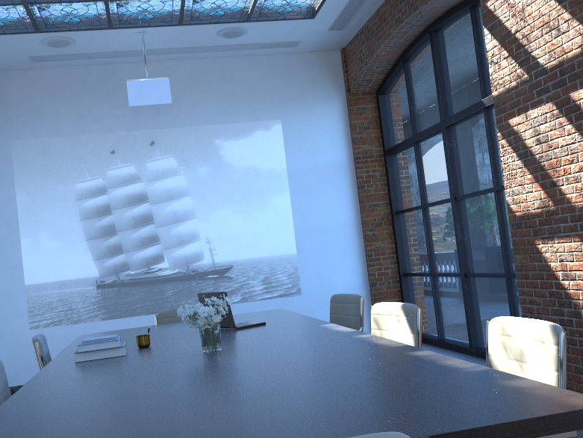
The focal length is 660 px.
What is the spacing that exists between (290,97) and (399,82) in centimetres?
146

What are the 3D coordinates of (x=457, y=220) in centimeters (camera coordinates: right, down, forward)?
(178, 2, 720)

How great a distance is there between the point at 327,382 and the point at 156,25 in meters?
5.91

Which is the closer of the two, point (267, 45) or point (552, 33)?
point (552, 33)

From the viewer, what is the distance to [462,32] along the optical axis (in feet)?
22.3

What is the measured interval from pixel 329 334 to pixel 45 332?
5397 mm

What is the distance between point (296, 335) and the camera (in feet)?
12.8

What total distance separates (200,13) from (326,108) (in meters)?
2.45

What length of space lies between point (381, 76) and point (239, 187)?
7.70ft

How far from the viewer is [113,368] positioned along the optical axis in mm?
3419

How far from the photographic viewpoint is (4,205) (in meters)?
8.07

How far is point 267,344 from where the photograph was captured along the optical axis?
3.69m

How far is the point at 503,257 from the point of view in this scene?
6377 mm

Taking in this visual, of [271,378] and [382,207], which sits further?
[382,207]

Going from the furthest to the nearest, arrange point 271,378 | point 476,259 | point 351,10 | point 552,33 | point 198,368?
point 351,10 > point 476,259 > point 552,33 > point 198,368 > point 271,378

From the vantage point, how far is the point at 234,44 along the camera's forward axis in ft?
27.3

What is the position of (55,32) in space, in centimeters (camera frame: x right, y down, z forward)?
(-258, -204, 718)

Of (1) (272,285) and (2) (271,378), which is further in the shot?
(1) (272,285)

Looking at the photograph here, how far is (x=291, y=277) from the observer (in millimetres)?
8747

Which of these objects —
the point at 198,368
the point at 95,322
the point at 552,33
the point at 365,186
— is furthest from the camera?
the point at 365,186

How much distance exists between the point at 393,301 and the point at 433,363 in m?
6.43

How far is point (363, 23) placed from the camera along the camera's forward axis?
8182mm

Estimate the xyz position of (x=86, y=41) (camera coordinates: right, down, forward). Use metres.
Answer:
(-2.35, -2.04, 7.56)
